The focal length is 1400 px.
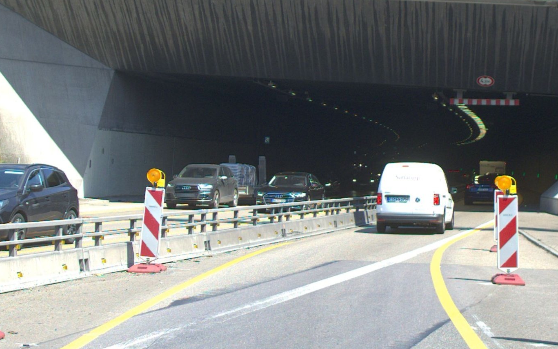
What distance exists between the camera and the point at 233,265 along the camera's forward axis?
2209cm

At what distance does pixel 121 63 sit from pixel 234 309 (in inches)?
1917

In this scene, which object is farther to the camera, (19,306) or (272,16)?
(272,16)

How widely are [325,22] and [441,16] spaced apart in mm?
4839

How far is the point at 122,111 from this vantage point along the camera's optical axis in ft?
206

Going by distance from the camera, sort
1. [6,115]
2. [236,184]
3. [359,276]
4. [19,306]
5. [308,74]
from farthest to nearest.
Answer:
[308,74] > [6,115] > [236,184] > [359,276] > [19,306]

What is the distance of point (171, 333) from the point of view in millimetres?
12861

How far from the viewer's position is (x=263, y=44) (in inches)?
2386

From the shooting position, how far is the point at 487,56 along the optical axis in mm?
58989

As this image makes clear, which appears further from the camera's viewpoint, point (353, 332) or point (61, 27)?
point (61, 27)

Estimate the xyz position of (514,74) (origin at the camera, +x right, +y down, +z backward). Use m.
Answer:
(9.96, -4.23, -59.68)

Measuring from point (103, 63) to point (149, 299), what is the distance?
155 feet

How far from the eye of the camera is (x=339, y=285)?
741 inches

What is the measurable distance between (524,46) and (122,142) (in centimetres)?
1826

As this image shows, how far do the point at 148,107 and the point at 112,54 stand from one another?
4.65 metres

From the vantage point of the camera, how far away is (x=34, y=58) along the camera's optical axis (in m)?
60.0

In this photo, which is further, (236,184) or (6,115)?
(6,115)

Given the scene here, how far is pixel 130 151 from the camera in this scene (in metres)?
64.1

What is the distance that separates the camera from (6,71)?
193 feet

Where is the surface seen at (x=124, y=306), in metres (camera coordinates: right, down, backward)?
(-1.70, 1.44, -15.35)

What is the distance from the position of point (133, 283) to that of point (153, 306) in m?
3.03

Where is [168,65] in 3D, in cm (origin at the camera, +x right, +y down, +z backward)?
(-494, -486, -6260)

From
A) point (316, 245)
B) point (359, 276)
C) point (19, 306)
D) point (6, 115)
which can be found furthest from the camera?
point (6, 115)
